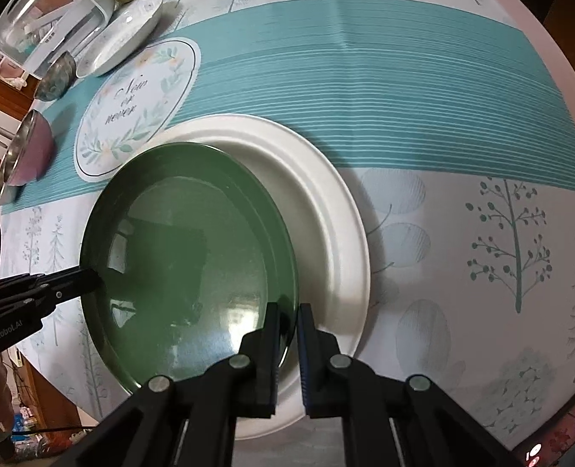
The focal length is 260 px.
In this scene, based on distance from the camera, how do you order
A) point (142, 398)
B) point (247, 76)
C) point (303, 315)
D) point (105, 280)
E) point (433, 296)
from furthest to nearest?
point (247, 76) > point (105, 280) > point (433, 296) > point (303, 315) > point (142, 398)

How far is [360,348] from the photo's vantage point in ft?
0.459

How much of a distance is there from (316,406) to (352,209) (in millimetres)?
105

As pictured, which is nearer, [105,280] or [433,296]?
[433,296]

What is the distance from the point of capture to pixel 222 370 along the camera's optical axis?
7.1cm

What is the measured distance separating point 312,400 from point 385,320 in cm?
9.1

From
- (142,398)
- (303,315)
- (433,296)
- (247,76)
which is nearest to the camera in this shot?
(142,398)

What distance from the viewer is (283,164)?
154 millimetres

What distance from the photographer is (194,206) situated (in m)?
0.157

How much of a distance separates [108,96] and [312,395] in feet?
1.243

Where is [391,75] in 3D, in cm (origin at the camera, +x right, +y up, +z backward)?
(8.2, 12.6, -16.6)

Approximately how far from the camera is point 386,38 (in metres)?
0.174

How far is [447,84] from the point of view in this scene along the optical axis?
0.155 meters

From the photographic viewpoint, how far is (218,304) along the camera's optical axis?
0.468ft

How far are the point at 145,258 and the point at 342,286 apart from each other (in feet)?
0.432

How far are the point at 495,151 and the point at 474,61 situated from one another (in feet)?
0.332

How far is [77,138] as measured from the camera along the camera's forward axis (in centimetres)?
24.7

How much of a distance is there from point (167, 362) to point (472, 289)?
7.96 inches

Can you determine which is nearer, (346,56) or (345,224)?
(345,224)

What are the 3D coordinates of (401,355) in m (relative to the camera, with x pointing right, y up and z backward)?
(0.069, -0.073, -0.134)

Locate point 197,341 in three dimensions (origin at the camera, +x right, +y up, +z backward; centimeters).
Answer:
(-5.5, -6.5, -14.1)

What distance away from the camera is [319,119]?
171 millimetres

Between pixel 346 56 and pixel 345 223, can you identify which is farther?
pixel 346 56
